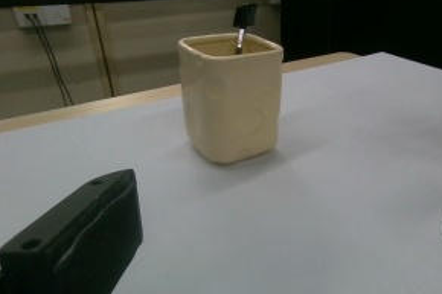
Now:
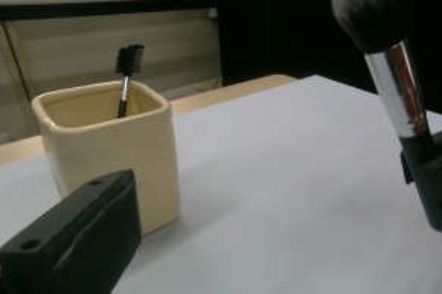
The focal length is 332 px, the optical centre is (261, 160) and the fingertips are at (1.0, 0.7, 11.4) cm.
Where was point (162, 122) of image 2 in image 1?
[275, 61]
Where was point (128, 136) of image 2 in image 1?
[254, 68]
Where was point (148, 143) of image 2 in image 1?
[265, 77]
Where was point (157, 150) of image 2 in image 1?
[270, 83]
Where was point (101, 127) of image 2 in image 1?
[238, 57]
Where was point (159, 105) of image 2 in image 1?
[272, 49]
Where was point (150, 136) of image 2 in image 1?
[267, 70]
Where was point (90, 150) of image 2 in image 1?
[229, 75]
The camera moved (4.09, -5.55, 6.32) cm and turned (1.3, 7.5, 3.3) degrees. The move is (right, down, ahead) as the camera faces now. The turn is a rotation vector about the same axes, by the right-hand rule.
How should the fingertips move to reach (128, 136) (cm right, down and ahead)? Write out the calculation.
Same point in image 1: (254, 68)
Lens distortion: small
With the camera's turn undone = (254, 68) rotated by (-1.3, -7.5, -3.3) degrees = (205, 77)
Shift in x = 205 - 128 = 77 px
Pixels from centre = 205 - 261 = -56 px
Depth = (focal length × move right - pixels from centre × move ahead) / shift = (332 × 4.09 - (-56) × 6.32) / 77 = (1357.88 - (-353.92)) / 77 = 1711.8 / 77 = 22.2 cm
Right of the camera = (x - centre x) × depth / focal length = (128 - 261) × 22.2 / 332 = -8.9 cm
Down from the camera = (y - centre y) × depth / focal length = (136 - 160) × 22.2 / 332 = -1.6 cm
From the fingertips = (right, down, depth) - fingertips = (-8.9, -1.6, 22.2) - (1.0, 0.7, 11.4) = (-9.9, -2.3, 10.8) cm
Would closing now pinch that exact spot? no
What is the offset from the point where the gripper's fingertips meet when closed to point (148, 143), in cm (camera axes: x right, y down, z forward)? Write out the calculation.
Same point in image 1: (265, 77)
Lens distortion: small
With the camera's turn undone = (265, 77) rotated by (-1.3, -7.5, -3.3) degrees = (217, 86)
Shift in x = 217 - 148 = 69 px
Pixels from centre = 217 - 261 = -44 px
Depth = (focal length × move right - pixels from centre × move ahead) / shift = (332 × 4.09 - (-44) × 6.32) / 69 = (1357.88 - (-278.08)) / 69 = 1635.96 / 69 = 23.7 cm
Right of the camera = (x - centre x) × depth / focal length = (148 - 261) × 23.7 / 332 = -8.1 cm
Down from the camera = (y - centre y) × depth / focal length = (143 - 160) × 23.7 / 332 = -1.2 cm
From the fingertips = (right, down, depth) - fingertips = (-8.1, -1.2, 23.7) - (1.0, 0.7, 11.4) = (-9.1, -1.9, 12.3) cm
Would closing now pinch that exact spot? no
